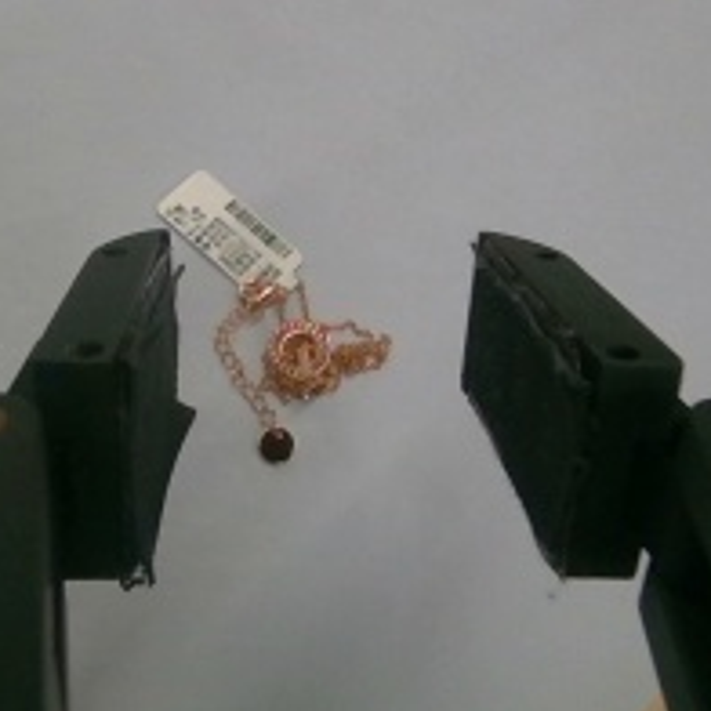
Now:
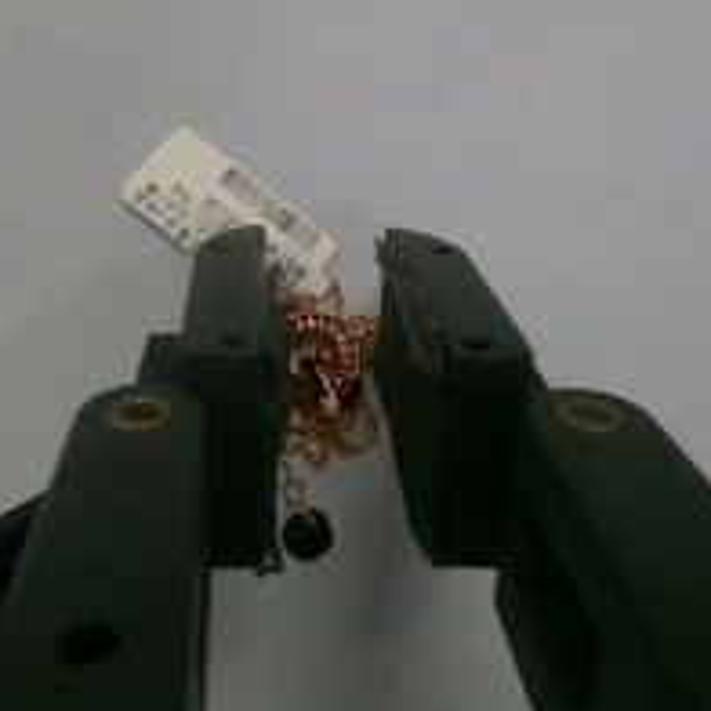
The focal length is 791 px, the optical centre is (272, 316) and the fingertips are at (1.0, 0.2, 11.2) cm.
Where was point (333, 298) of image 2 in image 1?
[300, 292]
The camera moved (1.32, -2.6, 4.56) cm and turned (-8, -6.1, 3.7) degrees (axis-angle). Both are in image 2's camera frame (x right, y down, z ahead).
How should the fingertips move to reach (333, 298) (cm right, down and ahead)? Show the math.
In image 1: (300, 292)
Lens distortion: small
With the camera's turn undone = (300, 292) rotated by (8, 6.1, -3.7) degrees = (381, 175)
Parallax in y = 175 − 298 = -123 px
Pixels from centre = 175 − 316 = -141 px
Depth = (focal length × move down − pixels from centre × move ahead) ÷ parallax = (791 × (-2.6) − (-141) × 4.56) ÷ (-123) = (-2056.6 − (-642.96)) ÷ (-123) = -1413.64 ÷ (-123) = 11.5 cm
Right of the camera = (x − centre x) × depth ÷ focal length = (333 − 272) × 11.5 ÷ 791 = 0.9 cm
Down from the camera = (y − centre y) × depth ÷ focal length = (298 − 316) × 11.5 ÷ 791 = -0.3 cm
From the fingertips = (right, down, depth) − fingertips = (0.9, -0.3, 11.5) − (1.0, 0.2, 11.2) = (-0.1, -0.5, 0.3) cm
Between the fingers? yes
